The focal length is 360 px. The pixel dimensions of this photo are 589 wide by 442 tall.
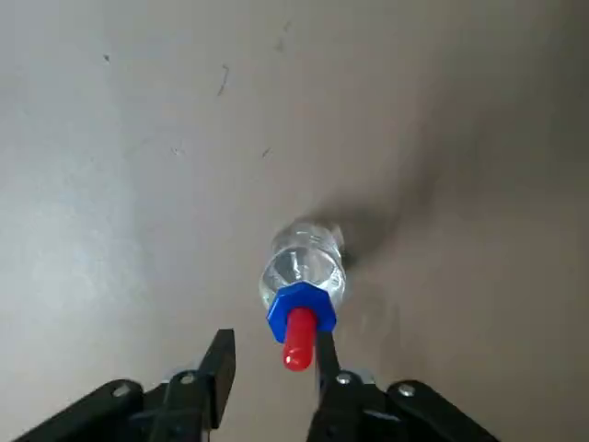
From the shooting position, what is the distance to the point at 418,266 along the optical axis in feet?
0.944

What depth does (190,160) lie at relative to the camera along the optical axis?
0.888 ft

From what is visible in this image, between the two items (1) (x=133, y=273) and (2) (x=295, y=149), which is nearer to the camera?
(2) (x=295, y=149)

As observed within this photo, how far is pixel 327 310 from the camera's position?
184 millimetres

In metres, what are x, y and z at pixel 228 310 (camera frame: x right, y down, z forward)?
(-0.057, 0.075, 0.301)

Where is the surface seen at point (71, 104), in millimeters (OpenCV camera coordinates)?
(-167, -88, 262)

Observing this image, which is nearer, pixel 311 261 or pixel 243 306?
pixel 311 261

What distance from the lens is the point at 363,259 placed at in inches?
11.31

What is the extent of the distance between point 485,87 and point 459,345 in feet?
0.689

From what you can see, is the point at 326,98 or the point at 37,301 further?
the point at 37,301

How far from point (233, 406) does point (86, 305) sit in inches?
6.24

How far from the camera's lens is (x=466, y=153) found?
0.869 ft

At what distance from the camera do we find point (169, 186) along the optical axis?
27.6 cm

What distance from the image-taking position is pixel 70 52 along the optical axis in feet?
0.832

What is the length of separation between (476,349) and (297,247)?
194 mm

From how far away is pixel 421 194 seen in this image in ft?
0.896

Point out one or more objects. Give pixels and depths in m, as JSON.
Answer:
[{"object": "bulb", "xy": [298, 337], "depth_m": 0.165}]

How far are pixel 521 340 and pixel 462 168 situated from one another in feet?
0.528
